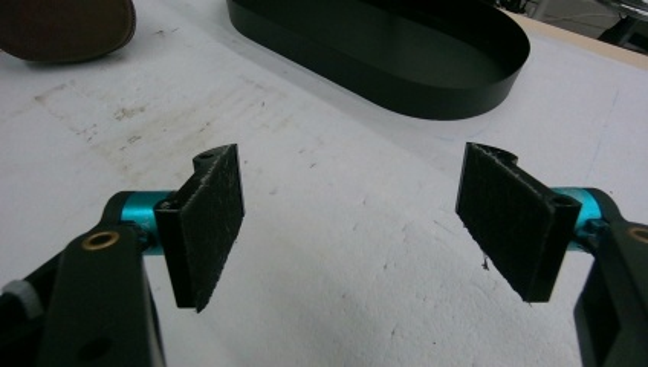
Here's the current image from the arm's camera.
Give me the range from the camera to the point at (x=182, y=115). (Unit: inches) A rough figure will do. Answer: Approx. 10 in.
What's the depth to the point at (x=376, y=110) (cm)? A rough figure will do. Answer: Approx. 25 cm.
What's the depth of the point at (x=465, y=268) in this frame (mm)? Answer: Approx. 178 mm.
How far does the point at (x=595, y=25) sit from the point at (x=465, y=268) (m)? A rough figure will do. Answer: Approx. 2.01 m.
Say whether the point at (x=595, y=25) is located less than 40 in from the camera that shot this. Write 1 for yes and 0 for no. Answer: 0
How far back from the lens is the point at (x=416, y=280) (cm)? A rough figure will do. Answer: Approx. 17 cm.
